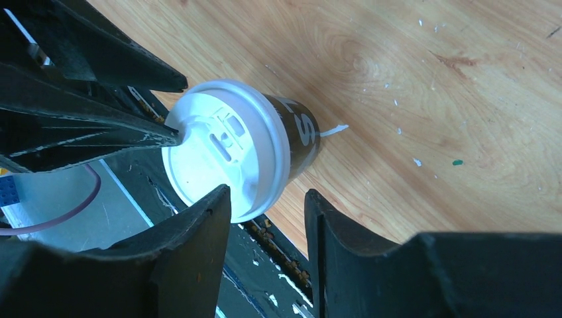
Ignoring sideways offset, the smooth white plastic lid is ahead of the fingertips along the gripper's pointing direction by 2 centimeters.
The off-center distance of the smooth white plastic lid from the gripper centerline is 2 centimeters to the left.
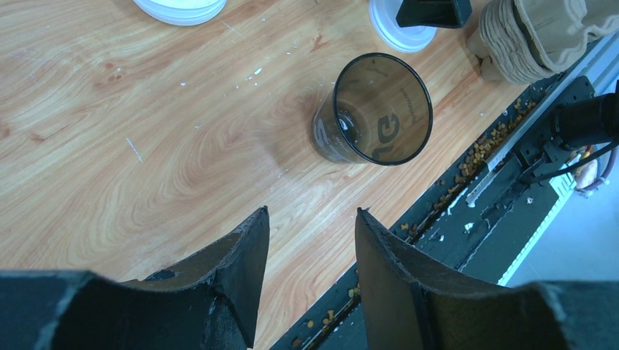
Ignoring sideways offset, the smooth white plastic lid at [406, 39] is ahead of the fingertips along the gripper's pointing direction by 27 centimeters.
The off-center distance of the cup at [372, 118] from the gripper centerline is 6 centimeters to the right.
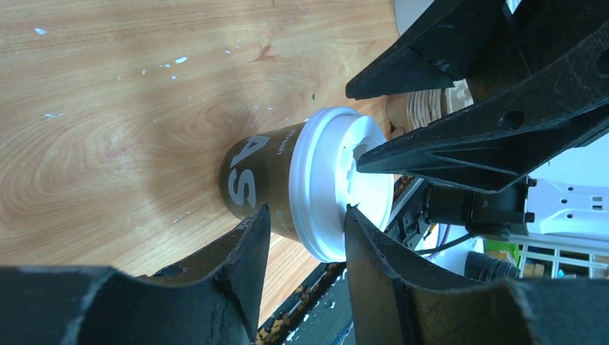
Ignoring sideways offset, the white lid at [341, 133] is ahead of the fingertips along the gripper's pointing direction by 3 centimeters.
